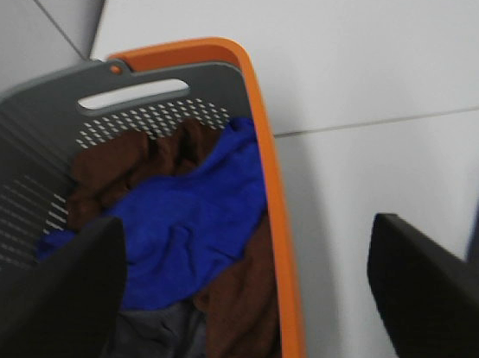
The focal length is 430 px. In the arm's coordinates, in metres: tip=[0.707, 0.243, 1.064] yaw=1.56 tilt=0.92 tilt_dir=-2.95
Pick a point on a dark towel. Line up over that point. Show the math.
Dark towel: pixel (239, 301)
Spot straight below the gripper: (329, 343)
Offset right in the picture ≈ -0.066 m
Offset up in the picture ≈ 0.026 m
Picture right, in the arm's axes = (cos(yaw), sin(yaw)) = (cos(1.56), sin(1.56)) = (0.011, 1.000)
Picture up, in the arm's axes = (-sin(yaw), cos(yaw)) = (-1.000, 0.011)
Move = offset right * picture right + offset up * picture up = -0.066 * (0.011, 1.000) + 0.026 * (-1.000, 0.011) = (-0.027, -0.066) m
New position = tip + move = (0.707, 0.243) + (-0.027, -0.066) = (0.680, 0.177) m
Length of the move = sqrt((-0.027)^2 + (-0.066)^2) = 0.071 m
Already lined up (within 0.02 m)? 0.071 >= 0.02, so no
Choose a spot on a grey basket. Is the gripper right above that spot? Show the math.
Grey basket: pixel (28, 135)
Spot straight below the gripper: (329, 343)
Offset right in the picture ≈ -0.272 m
Offset up in the picture ≈ 0.183 m
Picture right, in the arm's axes = (cos(yaw), sin(yaw)) = (cos(1.56), sin(1.56)) = (0.011, 1.000)
Picture up, in the arm's axes = (-sin(yaw), cos(yaw)) = (-1.000, 0.011)
Move = offset right * picture right + offset up * picture up = -0.272 * (0.011, 1.000) + 0.183 * (-1.000, 0.011) = (-0.186, -0.270) m
New position = tip + move = (0.707, 0.243) + (-0.186, -0.270) = (0.521, -0.027) m
Length of the move = sqrt((-0.186)^2 + (-0.270)^2) = 0.328 m
Lined up (within 0.02 m)? 0.328 >= 0.02, so no
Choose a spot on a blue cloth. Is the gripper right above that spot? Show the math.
Blue cloth: pixel (190, 223)
Spot straight below the gripper: (329, 343)
Offset right in the picture ≈ -0.126 m
Offset up in the picture ≈ 0.108 m
Picture right, in the arm's axes = (cos(yaw), sin(yaw)) = (cos(1.56), sin(1.56)) = (0.011, 1.000)
Picture up, in the arm's axes = (-sin(yaw), cos(yaw)) = (-1.000, 0.011)
Move = offset right * picture right + offset up * picture up = -0.126 * (0.011, 1.000) + 0.108 * (-1.000, 0.011) = (-0.109, -0.125) m
New position = tip + move = (0.707, 0.243) + (-0.109, -0.125) = (0.598, 0.118) m
Length of the move = sqrt((-0.109)^2 + (-0.125)^2) = 0.166 m
Lined up (within 0.02 m)? 0.166 >= 0.02, so no
